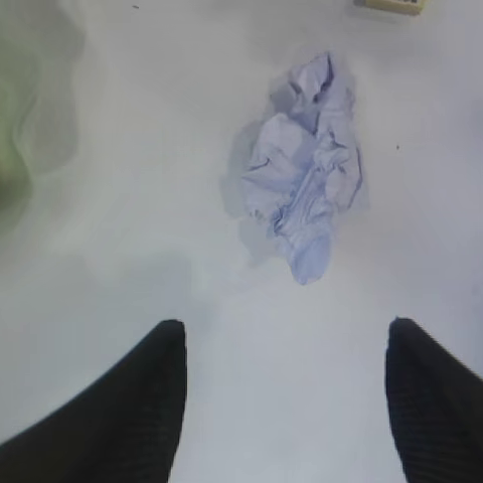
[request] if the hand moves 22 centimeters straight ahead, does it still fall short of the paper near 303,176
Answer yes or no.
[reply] No.
